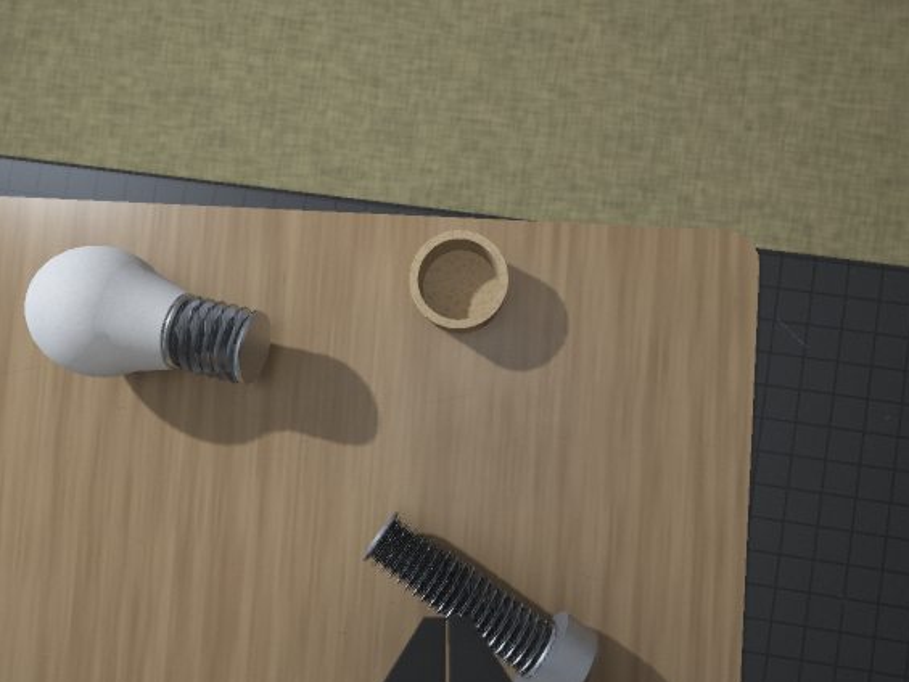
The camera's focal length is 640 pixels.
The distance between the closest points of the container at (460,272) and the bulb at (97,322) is 4.9 centimeters.
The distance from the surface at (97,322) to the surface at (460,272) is 11.8 centimeters.
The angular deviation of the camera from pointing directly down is 7 degrees.
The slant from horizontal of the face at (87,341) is 38 degrees.
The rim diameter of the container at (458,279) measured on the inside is 2.7 centimeters.
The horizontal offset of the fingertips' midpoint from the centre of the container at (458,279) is 9.6 centimeters.
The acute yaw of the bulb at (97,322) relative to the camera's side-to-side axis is 14 degrees.
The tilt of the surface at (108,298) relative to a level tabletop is 34 degrees.
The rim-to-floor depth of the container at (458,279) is 1.4 centimeters.
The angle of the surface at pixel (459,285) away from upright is 90 degrees.
